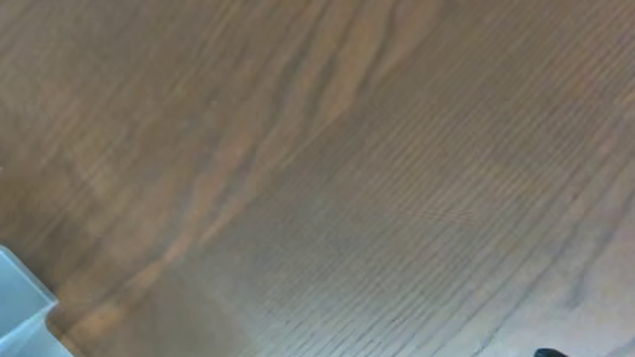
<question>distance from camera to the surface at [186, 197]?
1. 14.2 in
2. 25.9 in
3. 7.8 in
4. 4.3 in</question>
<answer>1</answer>
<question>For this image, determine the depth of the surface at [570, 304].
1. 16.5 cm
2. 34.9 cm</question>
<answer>2</answer>
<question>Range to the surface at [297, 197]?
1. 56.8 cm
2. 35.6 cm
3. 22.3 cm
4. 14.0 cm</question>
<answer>2</answer>
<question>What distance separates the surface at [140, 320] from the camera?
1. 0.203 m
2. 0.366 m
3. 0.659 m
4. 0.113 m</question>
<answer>2</answer>
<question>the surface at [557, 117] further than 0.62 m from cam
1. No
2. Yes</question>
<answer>1</answer>
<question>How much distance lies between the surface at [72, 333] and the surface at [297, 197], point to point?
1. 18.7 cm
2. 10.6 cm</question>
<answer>1</answer>
